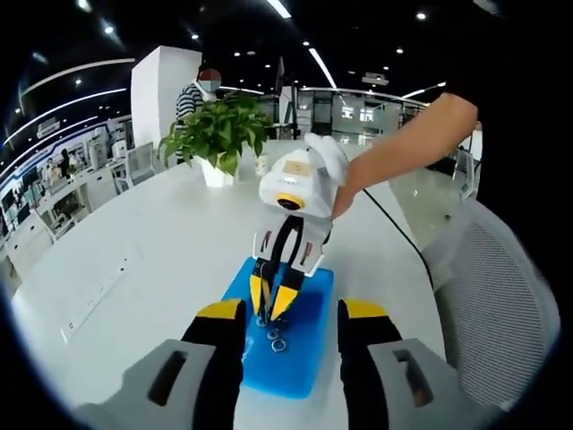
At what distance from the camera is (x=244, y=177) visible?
72.5 cm

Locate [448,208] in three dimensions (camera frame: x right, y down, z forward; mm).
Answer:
(2390, -108, 2072)

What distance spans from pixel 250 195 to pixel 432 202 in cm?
282.8

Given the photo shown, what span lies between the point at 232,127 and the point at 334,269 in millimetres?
494

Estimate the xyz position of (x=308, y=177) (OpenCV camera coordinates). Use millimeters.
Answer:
(16, -32, 156)

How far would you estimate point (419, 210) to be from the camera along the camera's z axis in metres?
2.005

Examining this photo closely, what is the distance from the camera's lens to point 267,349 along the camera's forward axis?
0.185 m

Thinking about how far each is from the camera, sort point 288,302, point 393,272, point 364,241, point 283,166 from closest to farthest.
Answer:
point 283,166
point 288,302
point 393,272
point 364,241

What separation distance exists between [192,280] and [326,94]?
20.497ft

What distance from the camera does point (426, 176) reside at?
10.869 ft

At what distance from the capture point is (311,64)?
12.329 ft

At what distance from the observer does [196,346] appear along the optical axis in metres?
0.054

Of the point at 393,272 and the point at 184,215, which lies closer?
the point at 393,272

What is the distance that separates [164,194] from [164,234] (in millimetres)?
303

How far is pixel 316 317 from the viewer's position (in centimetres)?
22.7

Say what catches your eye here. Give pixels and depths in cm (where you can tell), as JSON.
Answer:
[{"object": "white mesh chair", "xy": [500, 296]}, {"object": "washers", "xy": [276, 343], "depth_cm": 19.1}]

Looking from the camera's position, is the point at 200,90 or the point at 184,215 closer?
the point at 184,215

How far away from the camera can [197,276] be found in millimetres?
287
